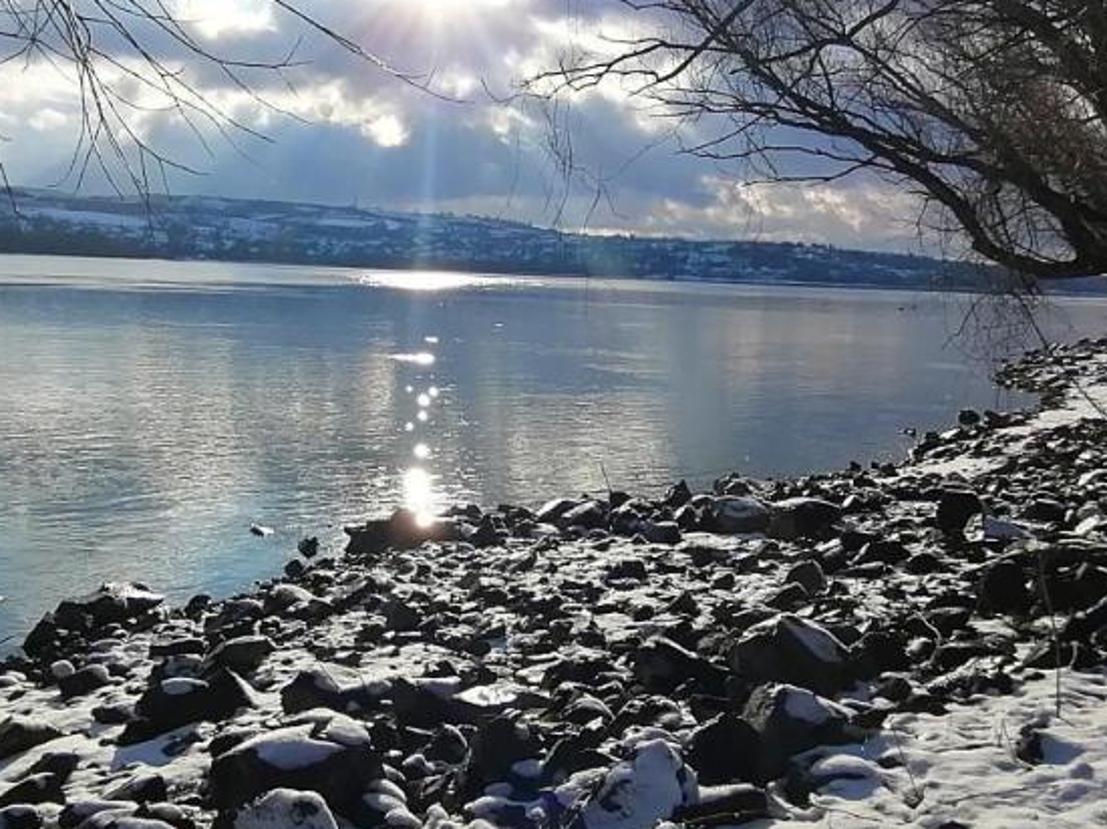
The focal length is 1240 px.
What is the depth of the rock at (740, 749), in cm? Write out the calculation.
Edge pixels: (685, 758), (784, 758)
Actual span ≈ 34.9 cm
Apparent span = 784 - 685 = 99 px
Distance from the camera = focal length · actual span / apparent span = 1240 · 34.9 / 99 = 437.1 cm
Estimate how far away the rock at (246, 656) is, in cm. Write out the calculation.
Edge pixels: (209, 655), (272, 655)
Actual span ≈ 34.8 cm
Apparent span = 272 - 209 = 63 px
Distance from the camera = focal length · actual span / apparent span = 1240 · 34.8 / 63 = 685.0 cm
